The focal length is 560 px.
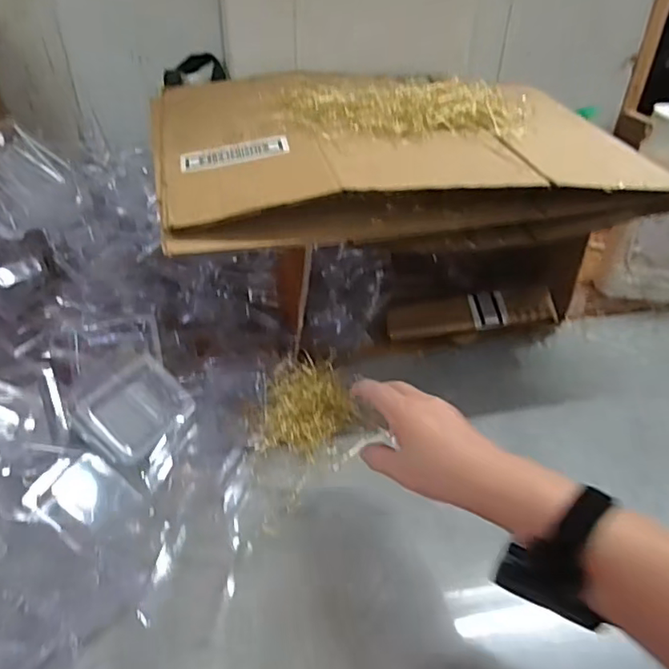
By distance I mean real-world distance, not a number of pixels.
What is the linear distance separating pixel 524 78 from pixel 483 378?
629 mm

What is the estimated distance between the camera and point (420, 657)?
41.6 centimetres

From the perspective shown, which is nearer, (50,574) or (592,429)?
(50,574)

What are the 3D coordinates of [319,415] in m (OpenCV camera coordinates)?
(-0.018, 0.083, 0.571)

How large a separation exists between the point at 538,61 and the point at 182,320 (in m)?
0.79

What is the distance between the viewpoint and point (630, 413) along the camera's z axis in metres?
0.64

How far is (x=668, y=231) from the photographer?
0.86m

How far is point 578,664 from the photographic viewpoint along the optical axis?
0.43 meters

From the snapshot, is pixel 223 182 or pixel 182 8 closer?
pixel 223 182

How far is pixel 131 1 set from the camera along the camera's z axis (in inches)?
31.61

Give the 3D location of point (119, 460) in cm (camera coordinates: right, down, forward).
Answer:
(-19.2, 11.2, 47.8)

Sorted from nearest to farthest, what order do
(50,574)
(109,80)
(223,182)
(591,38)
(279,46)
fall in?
(50,574) → (223,182) → (279,46) → (109,80) → (591,38)

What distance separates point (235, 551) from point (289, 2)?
0.69m

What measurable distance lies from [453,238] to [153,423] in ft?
1.18

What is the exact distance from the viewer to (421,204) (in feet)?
1.91

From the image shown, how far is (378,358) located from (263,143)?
29.0 cm

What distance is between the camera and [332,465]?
553 mm

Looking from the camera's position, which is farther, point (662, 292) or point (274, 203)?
point (662, 292)

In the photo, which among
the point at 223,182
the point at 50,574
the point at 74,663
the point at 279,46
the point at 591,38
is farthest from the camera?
the point at 591,38

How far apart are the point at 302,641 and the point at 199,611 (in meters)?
0.08

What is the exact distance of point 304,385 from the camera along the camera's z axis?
0.58m

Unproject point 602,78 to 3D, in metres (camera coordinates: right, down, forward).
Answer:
(0.479, -0.465, 1.083)

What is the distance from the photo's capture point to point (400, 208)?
0.57 metres
